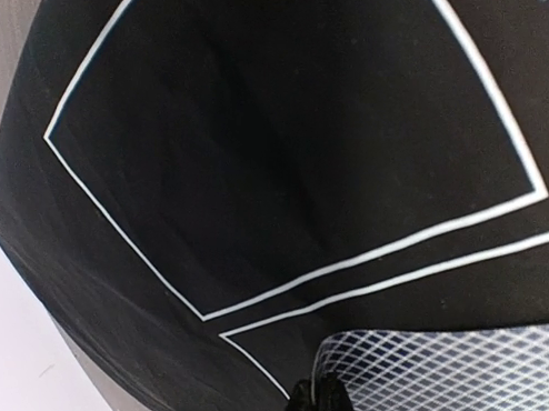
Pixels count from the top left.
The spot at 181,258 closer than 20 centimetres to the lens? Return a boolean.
true
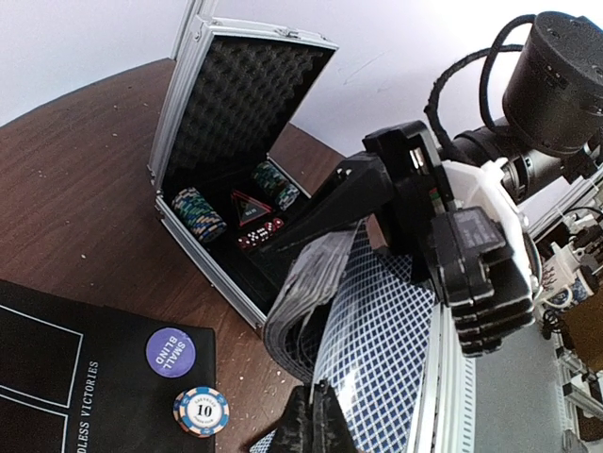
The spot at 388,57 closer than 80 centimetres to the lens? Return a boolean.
true
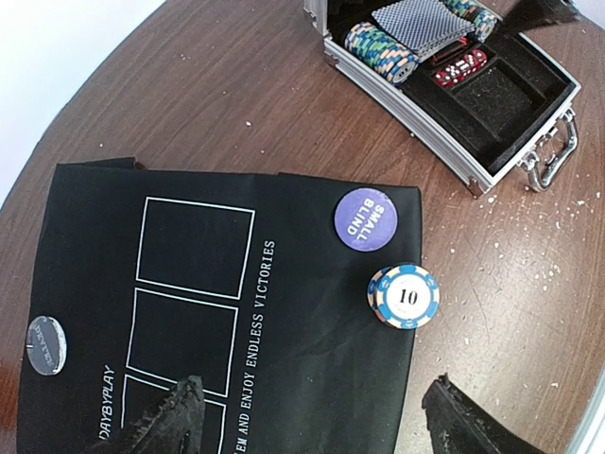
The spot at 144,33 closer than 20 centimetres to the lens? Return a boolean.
false
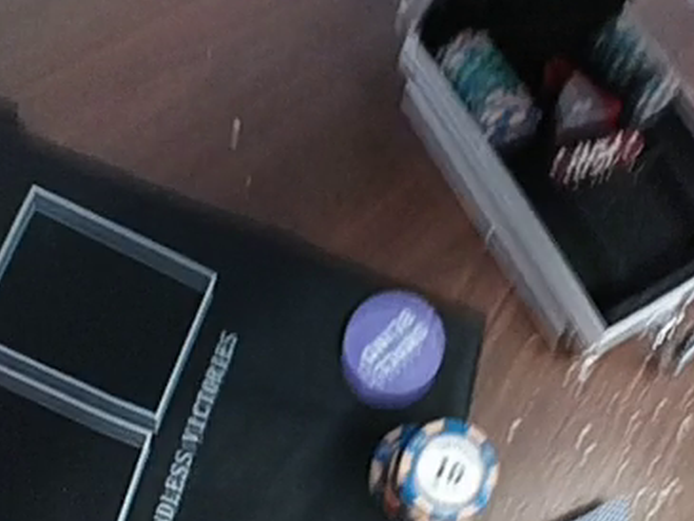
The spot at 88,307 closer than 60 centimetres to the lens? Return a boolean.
true
